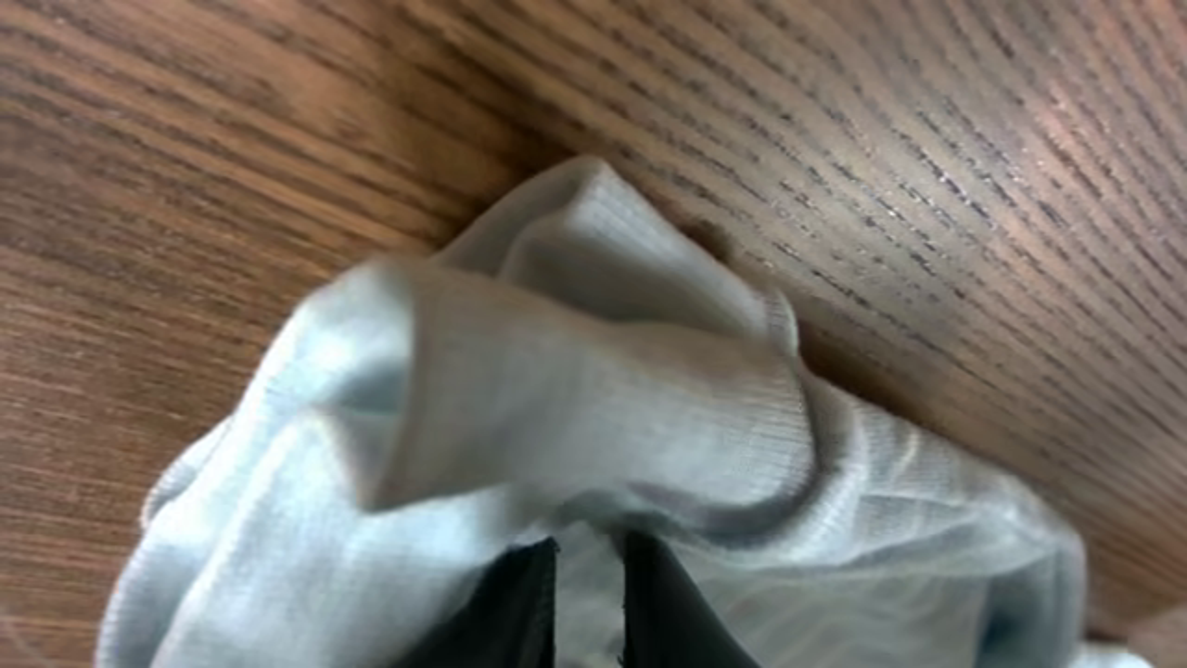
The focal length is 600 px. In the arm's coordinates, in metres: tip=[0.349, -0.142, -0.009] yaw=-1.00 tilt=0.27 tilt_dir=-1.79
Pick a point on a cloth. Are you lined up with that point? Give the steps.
Cloth: pixel (538, 386)
Spot straight below the gripper: (588, 548)
Gap right in the picture ≈ -0.007 m
Gap up in the picture ≈ 0.040 m
Picture right, in the arm's axes = (cos(yaw), sin(yaw)) = (cos(-1.00), sin(-1.00)) = (0.540, -0.841)
Picture up, in the arm's axes = (-sin(yaw), cos(yaw)) = (0.841, 0.540)
Move = gap right × picture right + gap up × picture up = -0.007 × (0.540, -0.841) + 0.040 × (0.841, 0.540) = (0.030, 0.027) m
Target = tip + move = (0.349, -0.142) + (0.030, 0.027) = (0.379, -0.115) m
Length of the move = √(0.030² + 0.027²) = 0.040 m
Lined up (within 0.02 m)? 0.040 ≥ 0.02, so no
